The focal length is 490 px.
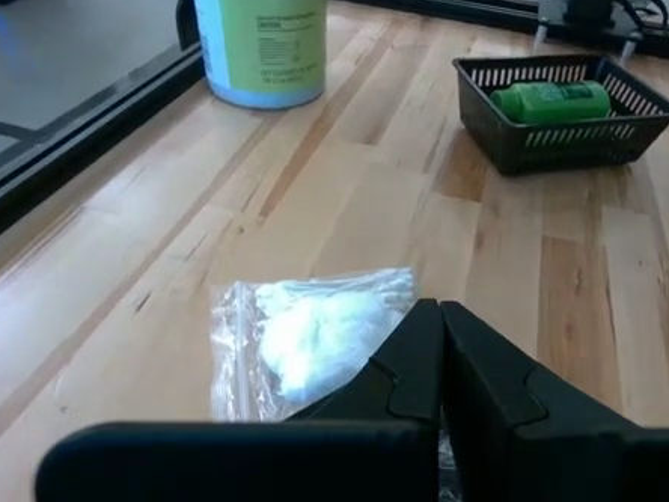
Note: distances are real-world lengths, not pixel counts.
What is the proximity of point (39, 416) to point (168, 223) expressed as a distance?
133 mm

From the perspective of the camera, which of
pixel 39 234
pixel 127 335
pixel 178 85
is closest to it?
pixel 127 335

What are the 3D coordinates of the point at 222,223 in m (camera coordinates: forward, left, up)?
(0.326, 0.071, 0.018)

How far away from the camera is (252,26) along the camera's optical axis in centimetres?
38.5

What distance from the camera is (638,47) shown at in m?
0.56

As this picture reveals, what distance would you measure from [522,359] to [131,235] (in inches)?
11.38

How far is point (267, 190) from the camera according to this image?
0.35m

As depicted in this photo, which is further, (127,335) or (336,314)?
(127,335)

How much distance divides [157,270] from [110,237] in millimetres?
44

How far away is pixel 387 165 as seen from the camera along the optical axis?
377mm

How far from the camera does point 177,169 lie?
369 mm

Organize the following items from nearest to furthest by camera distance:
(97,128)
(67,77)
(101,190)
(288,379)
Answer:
(288,379) → (101,190) → (97,128) → (67,77)

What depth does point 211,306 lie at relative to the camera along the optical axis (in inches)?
10.83

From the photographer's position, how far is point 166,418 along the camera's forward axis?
22.9 centimetres

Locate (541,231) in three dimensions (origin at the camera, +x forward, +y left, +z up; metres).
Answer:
(0.322, -0.143, 0.014)

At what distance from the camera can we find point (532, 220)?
1.083ft

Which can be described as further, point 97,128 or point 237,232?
point 97,128

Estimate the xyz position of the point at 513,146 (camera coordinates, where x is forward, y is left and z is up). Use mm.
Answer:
(340, -129, 75)

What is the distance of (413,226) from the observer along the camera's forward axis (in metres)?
0.32

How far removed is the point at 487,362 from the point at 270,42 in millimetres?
376

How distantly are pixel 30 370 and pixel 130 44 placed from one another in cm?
298.4

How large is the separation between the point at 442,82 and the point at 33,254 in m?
0.38

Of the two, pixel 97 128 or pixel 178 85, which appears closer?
pixel 97 128
